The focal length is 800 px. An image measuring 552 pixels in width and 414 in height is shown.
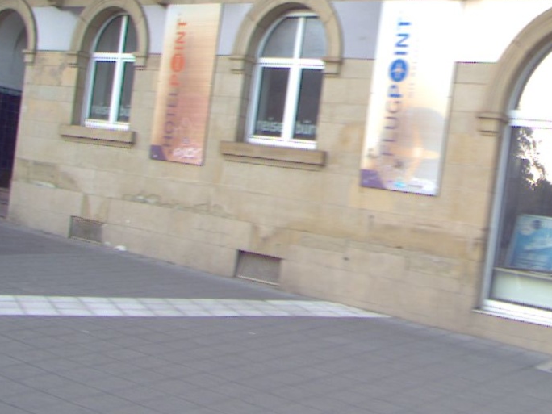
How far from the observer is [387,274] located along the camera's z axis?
9410 mm

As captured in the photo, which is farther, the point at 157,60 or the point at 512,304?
the point at 157,60

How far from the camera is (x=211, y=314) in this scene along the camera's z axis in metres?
8.47

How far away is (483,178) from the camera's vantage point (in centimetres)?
870

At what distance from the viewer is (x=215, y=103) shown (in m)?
11.5

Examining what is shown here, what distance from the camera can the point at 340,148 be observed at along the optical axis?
10.0 metres

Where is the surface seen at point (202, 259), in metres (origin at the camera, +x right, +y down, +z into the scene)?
(-1.00, 0.72, 11.45)

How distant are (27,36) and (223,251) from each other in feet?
23.5

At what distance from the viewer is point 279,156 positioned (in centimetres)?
1052

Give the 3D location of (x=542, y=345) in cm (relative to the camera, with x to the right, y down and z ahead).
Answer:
(281, 141, 807)

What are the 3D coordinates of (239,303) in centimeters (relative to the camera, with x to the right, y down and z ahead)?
(-39, 106, 920)

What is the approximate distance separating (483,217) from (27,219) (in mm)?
8463

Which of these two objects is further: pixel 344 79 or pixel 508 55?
pixel 344 79

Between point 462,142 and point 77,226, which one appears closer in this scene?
point 462,142

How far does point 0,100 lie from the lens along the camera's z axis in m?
15.7

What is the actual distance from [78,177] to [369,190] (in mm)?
5576

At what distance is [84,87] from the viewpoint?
13.6 metres

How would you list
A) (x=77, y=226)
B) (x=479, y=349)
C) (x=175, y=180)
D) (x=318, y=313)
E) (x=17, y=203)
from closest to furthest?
(x=479, y=349), (x=318, y=313), (x=175, y=180), (x=77, y=226), (x=17, y=203)

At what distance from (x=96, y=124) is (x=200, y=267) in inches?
136

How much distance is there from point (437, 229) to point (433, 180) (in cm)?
55

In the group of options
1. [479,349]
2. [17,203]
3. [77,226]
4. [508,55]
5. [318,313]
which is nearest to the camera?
[479,349]

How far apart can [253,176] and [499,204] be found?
3579 millimetres

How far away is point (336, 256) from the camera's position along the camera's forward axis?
32.6 ft
